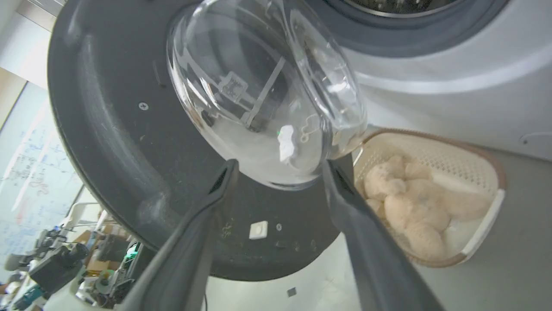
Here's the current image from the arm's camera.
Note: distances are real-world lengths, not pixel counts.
Please estimate how far the point at (490, 253) lies from the point at (472, 141). Round it.
approximately 23 centimetres
What's the distance to the point at (394, 211) from the camera position? Round it.
approximately 47 centimetres
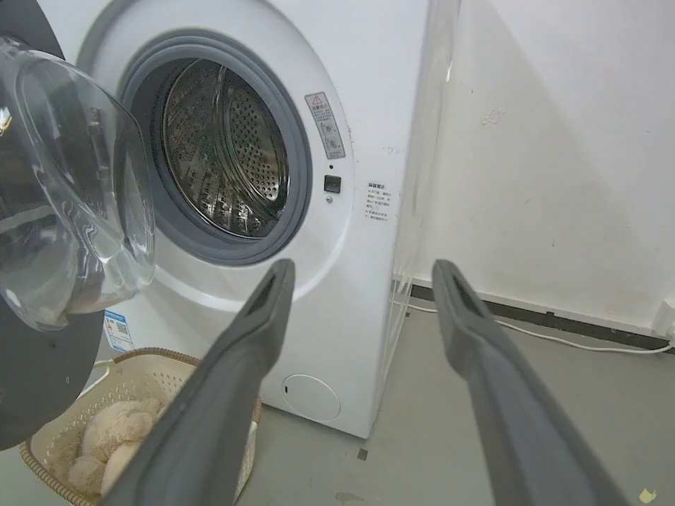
Please estimate how far the point at (433, 450) lies from the point at (394, 130). Round it.
approximately 58 centimetres
What's the distance to the point at (433, 450) from the camera position? Round it.
approximately 64 centimetres
